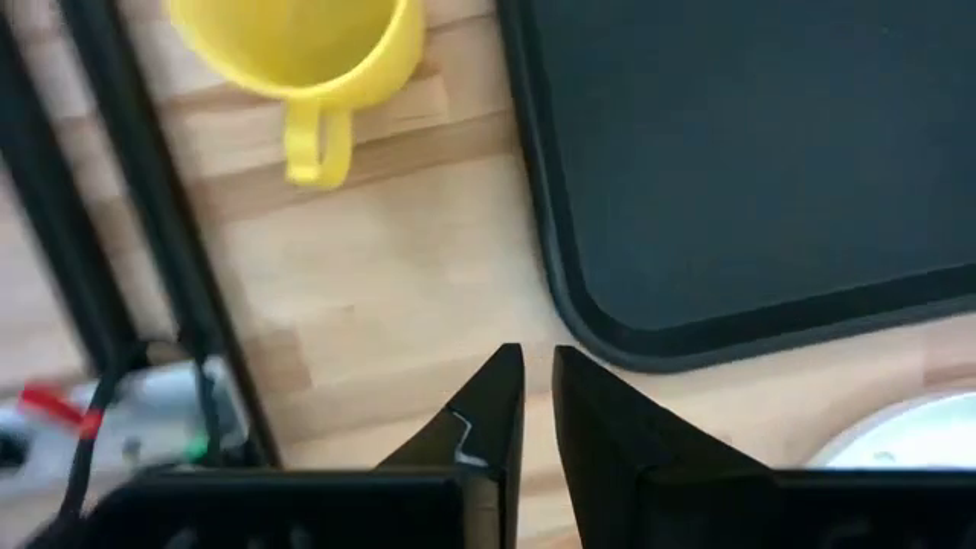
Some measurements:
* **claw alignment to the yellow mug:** Left: 3.9 in, then up: 3.1 in
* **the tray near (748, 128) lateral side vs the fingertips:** Right
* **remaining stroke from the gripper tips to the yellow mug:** 7.4 in
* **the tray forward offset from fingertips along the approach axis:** 7.8 in
